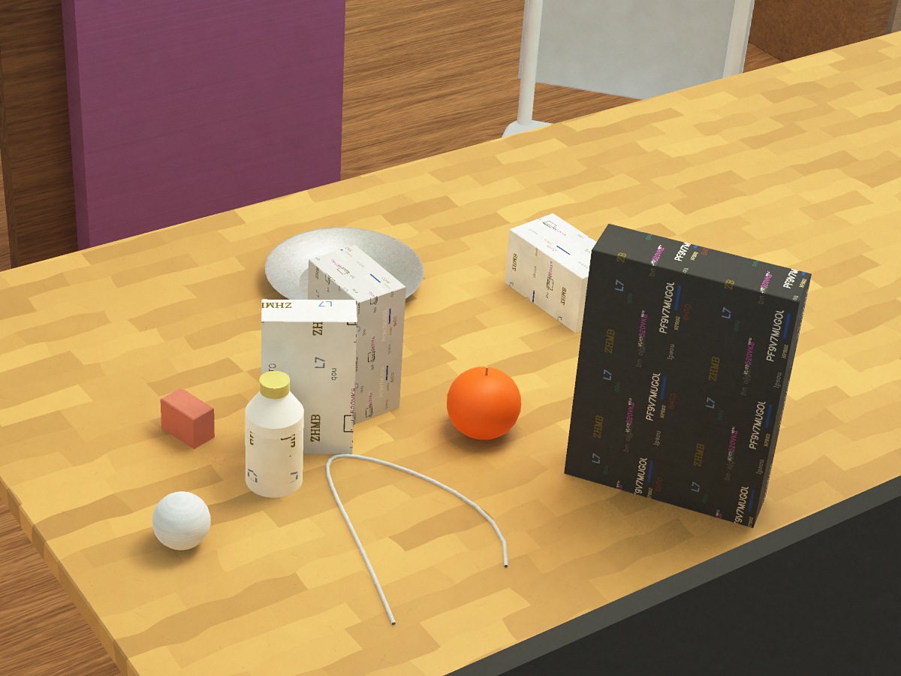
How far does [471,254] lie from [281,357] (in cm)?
48.3

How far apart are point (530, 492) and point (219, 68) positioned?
1957mm

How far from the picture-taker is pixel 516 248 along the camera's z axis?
2.14 metres

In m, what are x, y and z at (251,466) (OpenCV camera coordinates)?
(-0.202, 0.130, 1.811)

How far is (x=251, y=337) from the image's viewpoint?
205.5cm

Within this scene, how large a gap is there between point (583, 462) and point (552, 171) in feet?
2.17

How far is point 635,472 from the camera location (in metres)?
1.85

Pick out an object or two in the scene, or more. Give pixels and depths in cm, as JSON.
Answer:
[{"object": "bottle", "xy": [274, 438], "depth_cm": 177.9}]

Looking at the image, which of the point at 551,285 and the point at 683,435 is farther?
the point at 551,285

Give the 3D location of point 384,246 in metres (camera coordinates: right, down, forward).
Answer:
(-0.082, -0.113, 2.203)

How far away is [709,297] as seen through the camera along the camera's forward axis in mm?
1704

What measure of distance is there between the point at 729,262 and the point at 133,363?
0.69 meters

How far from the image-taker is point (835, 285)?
2.23 m

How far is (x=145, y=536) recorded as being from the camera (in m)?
1.76

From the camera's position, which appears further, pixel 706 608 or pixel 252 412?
pixel 252 412

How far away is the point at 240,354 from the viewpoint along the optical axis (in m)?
2.03

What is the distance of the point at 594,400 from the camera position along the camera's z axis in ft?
5.96
